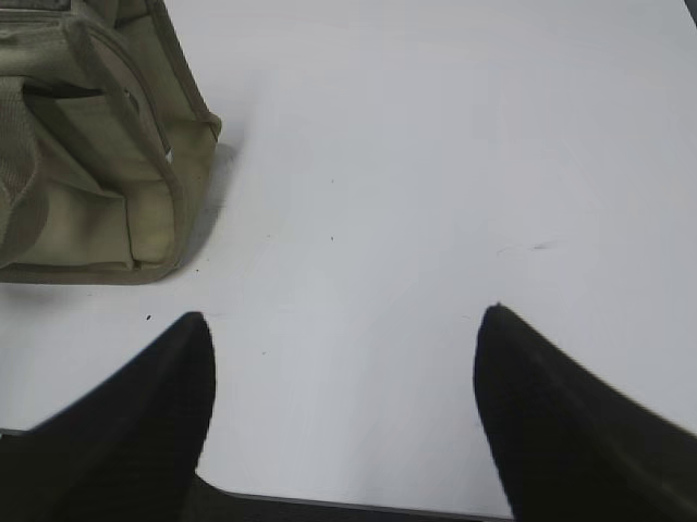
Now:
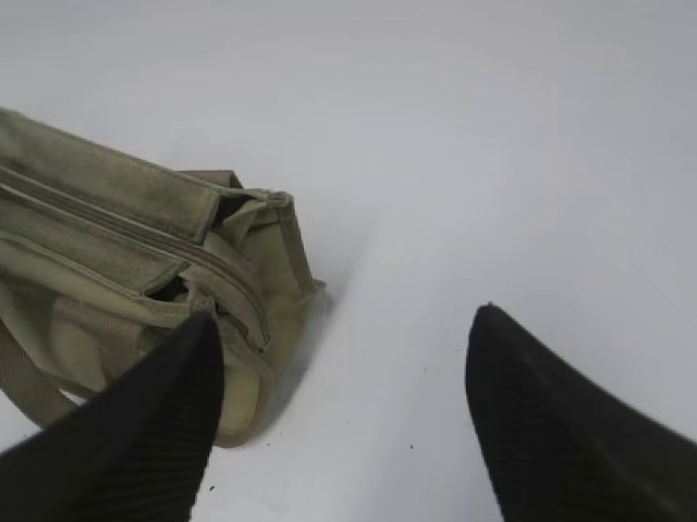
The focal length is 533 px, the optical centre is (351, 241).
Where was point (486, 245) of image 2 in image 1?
[379, 43]
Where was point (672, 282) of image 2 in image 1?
[544, 36]
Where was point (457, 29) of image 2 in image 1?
out of view
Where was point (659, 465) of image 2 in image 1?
on the gripper
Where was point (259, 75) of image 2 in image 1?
out of view
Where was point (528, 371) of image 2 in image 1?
on the gripper
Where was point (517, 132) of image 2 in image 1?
out of view
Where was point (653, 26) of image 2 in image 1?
out of view
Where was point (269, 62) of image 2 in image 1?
out of view
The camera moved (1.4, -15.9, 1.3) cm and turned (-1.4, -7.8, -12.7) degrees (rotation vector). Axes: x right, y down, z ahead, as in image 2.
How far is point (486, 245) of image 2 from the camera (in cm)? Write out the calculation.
In image 1: (379, 43)
Lens distortion: small
Without the rotation = (379, 43) rotated by (1.4, 7.8, 12.7) degrees = (499, 43)
Shift in y = 43 - 245 = -202 px
Pixels from centre = 43 - 241 = -198 px
Depth = (focal length · move down - pixels from centre · move ahead) / shift = (533 · (-15.9) - (-198) · 1.3) / (-202) = (-8474.7 - (-257.4)) / (-202) = -8217.3 / (-202) = 40.7 cm
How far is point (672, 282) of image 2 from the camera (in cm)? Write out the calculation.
In image 1: (544, 36)
Lens distortion: small
Without the rotation = (544, 36) rotated by (1.4, 7.8, 12.7) degrees = (679, 66)
Shift in y = 66 - 282 = -216 px
Pixels from centre = 66 - 241 = -175 px
Depth = (focal length · move down - pixels from centre · move ahead) / shift = (533 · (-15.9) - (-175) · 1.3) / (-216) = (-8474.7 - (-227.5)) / (-216) = -8247.2 / (-216) = 38.2 cm
